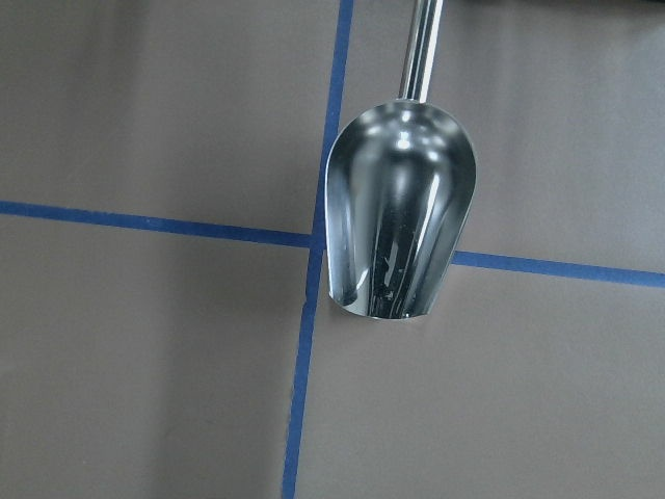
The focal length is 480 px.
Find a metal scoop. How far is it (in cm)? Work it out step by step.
Pixel: (400, 224)
Edge pixels: (328, 159), (474, 159)
Size in pixels = 474 - 328 = 146 px
Physical size ≈ 9.4 cm
Depth = focal length * physical size / size in pixels = 480 * 9.4 / 146 = 30.9 cm
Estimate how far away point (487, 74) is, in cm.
35.2
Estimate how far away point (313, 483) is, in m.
0.348
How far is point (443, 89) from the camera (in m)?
0.353
